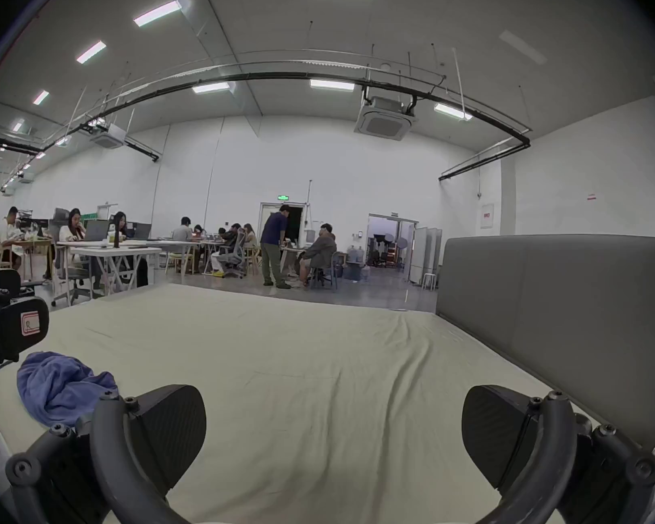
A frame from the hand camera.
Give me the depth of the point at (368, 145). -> Roughly 707.1 centimetres
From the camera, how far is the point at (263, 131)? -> Roughly 694.5 centimetres
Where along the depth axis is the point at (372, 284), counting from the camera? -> Roughly 606.2 centimetres
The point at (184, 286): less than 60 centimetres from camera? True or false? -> False
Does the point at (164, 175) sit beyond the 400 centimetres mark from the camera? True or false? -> True
